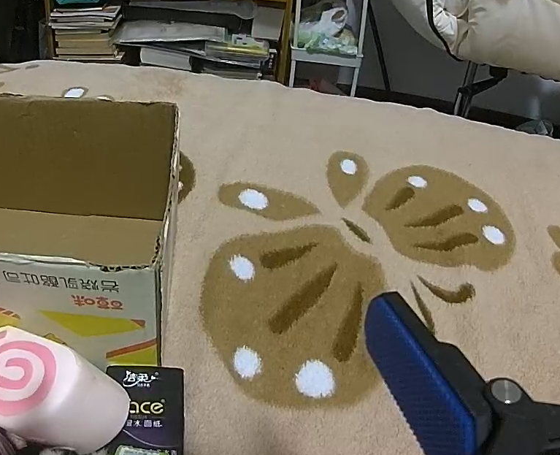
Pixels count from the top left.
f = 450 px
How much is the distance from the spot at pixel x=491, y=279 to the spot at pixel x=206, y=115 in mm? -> ~360 millimeters
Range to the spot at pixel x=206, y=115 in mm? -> ~514 millimeters
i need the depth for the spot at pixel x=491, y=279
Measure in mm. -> ~370 millimeters
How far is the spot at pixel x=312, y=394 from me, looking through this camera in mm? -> ~277 millimeters
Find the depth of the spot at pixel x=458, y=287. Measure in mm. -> ~360 millimeters
